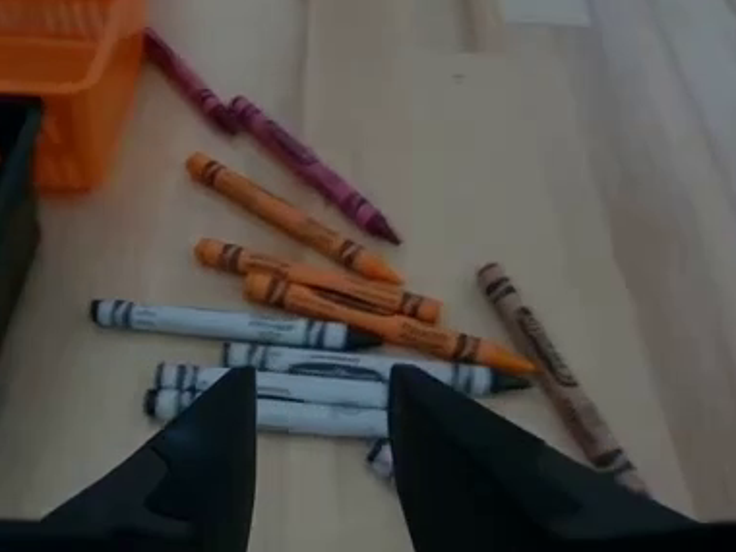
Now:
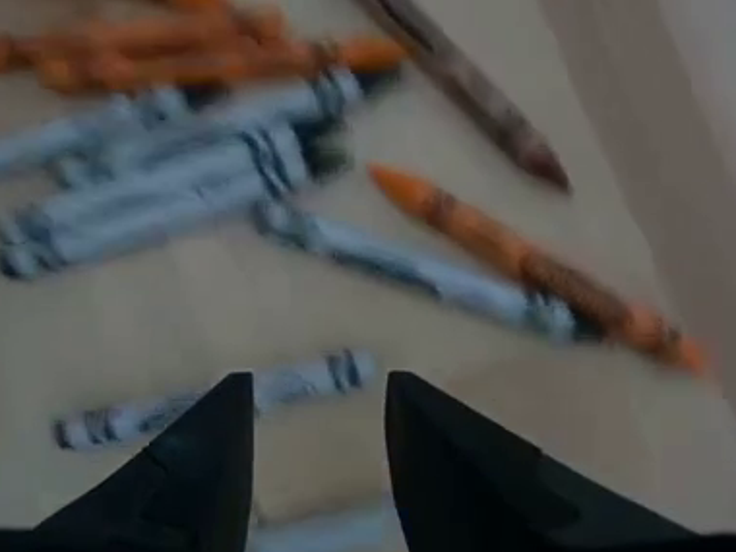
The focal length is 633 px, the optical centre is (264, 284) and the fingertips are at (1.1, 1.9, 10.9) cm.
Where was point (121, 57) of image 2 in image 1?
[307, 291]
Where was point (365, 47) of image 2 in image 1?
[500, 355]
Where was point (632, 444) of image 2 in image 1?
out of view
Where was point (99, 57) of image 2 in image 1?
[293, 285]
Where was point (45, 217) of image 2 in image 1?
[201, 378]
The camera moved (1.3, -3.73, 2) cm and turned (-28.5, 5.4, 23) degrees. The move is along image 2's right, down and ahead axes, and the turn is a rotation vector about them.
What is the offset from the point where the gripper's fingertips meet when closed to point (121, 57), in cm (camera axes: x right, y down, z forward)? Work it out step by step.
Same point in image 1: (307, 291)
Lens distortion: small
Corrected for the turn = (307, 291) rotated by (28.5, -5.4, -23) degrees = (179, -49)
Parallax in y = -49 - 57 = -106 px
Pixels from centre = -49 - 284 = -333 px
Depth = (focal length * move down - pixels from centre * move ahead) / parallax = (633 * (-3.73) - (-333) * 2) / (-106) = (-2361.09 - (-666)) / (-106) = -1695.09 / (-106) = 16.0 cm
Right of the camera = (x - centre x) * depth / focal length = (121 - 264) * 16.0 / 633 = -3.6 cm
Down from the camera = (y - centre y) * depth / focal length = (57 - 284) * 16.0 / 633 = -5.7 cm
From the fingertips = (right, down, depth) - fingertips = (-3.6, -5.7, 16.0) - (1.1, 1.9, 10.9) = (-4.7, -7.6, 5.1) cm
Is that point where the fingertips would close? no
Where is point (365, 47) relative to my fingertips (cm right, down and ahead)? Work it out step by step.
Same point in image 1: (500, 355)
Lens distortion: small
Corrected for the turn = (500, 355) rotated by (28.5, -5.4, -23) degrees = (399, -60)
Parallax in y = -60 - 47 = -107 px
Pixels from centre = -60 - 284 = -344 px
Depth = (focal length * move down - pixels from centre * move ahead) / parallax = (633 * (-3.73) - (-344) * 2) / (-107) = (-2361.09 - (-688)) / (-107) = -1673.09 / (-107) = 15.6 cm
Right of the camera = (x - centre x) * depth / focal length = (365 - 264) * 15.6 / 633 = 2.5 cm
Down from the camera = (y - centre y) * depth / focal length = (47 - 284) * 15.6 / 633 = -5.8 cm
From the fingertips = (right, down, depth) - fingertips = (2.5, -5.8, 15.6) - (1.1, 1.9, 10.9) = (1.4, -7.7, 4.7) cm
Is that point where the fingertips would close? no
